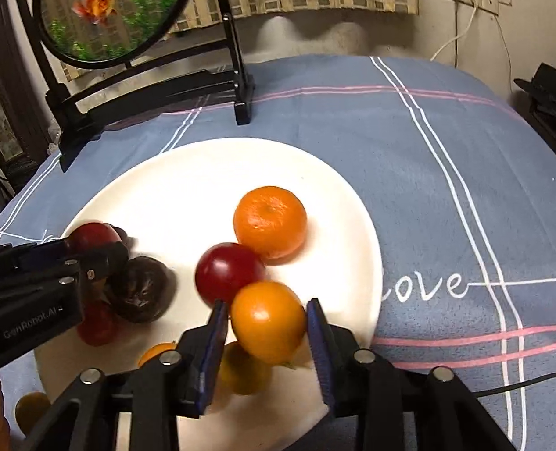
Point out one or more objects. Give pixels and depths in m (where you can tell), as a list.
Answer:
- near-black plum (138, 290): 0.148 m
- round painted panel (117, 4)
- mandarin (271, 222): 0.152 m
- white plate (183, 172): 0.235 m
- small orange (268, 320): 0.101 m
- blue checked tablecloth (468, 193): 0.184 m

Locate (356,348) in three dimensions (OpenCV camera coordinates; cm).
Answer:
(2.7, 4.1, 8.2)

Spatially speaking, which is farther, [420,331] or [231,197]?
[231,197]

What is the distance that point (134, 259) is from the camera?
0.163 metres

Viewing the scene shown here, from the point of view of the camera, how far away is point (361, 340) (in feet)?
0.359

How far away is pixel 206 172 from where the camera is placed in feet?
0.762

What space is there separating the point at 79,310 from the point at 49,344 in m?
0.107

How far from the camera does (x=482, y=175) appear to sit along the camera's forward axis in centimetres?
19.4

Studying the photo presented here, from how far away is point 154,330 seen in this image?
0.153m

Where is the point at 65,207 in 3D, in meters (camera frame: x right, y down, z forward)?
(-0.271, -0.027, 0.267)

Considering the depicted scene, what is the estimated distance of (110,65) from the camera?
1.018ft

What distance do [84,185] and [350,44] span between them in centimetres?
94.2

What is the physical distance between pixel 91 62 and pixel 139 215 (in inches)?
12.57

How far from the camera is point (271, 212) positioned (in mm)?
153

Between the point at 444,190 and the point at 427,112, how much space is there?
0.139m

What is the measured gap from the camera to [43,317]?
68 millimetres

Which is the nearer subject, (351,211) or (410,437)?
(410,437)
